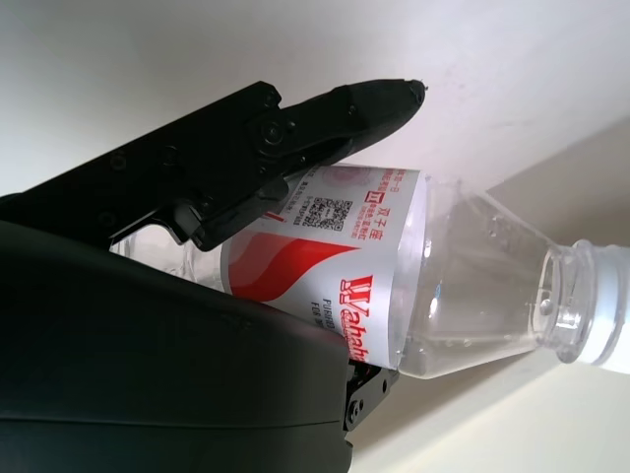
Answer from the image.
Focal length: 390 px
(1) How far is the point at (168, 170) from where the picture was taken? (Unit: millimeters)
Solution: 72mm
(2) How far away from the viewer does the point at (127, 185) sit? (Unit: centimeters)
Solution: 6.9cm
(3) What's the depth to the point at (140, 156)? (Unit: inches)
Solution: 2.8in
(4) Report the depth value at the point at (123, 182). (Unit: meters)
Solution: 0.069m
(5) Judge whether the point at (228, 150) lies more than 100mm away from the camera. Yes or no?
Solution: no
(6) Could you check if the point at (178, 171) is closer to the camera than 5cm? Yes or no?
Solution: no
